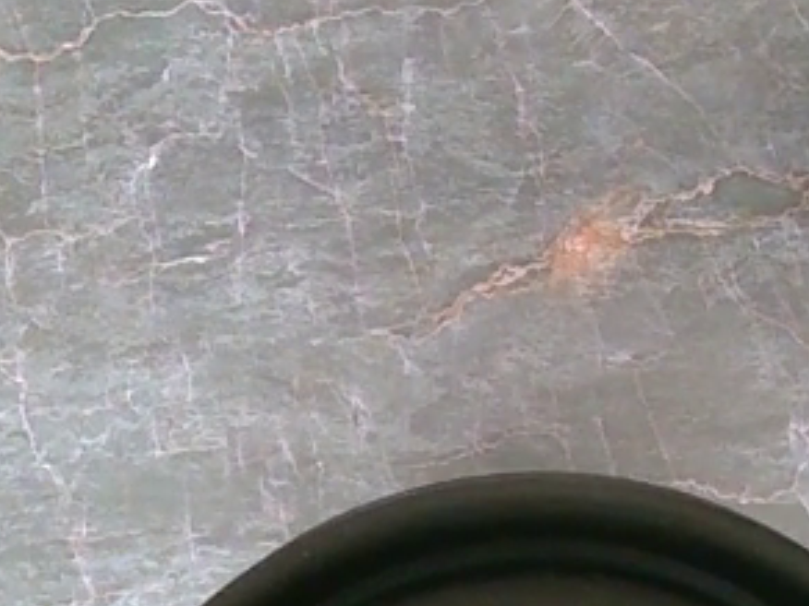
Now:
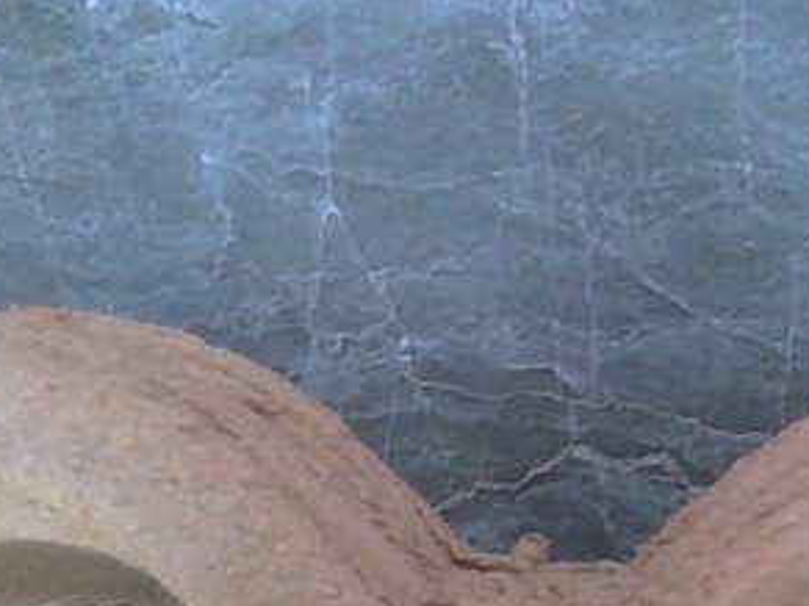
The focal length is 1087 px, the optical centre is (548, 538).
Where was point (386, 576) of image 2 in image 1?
out of view
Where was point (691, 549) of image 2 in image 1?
out of view
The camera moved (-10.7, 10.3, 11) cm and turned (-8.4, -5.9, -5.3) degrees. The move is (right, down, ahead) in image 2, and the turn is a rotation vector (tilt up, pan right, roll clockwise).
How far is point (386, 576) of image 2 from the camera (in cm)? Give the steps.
Same point in image 1: out of view, so can't triangulate
Depth ≈ 6.5 cm
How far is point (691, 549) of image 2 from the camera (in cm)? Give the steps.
Same point in image 1: out of view, so can't triangulate
Depth ≈ 7.0 cm
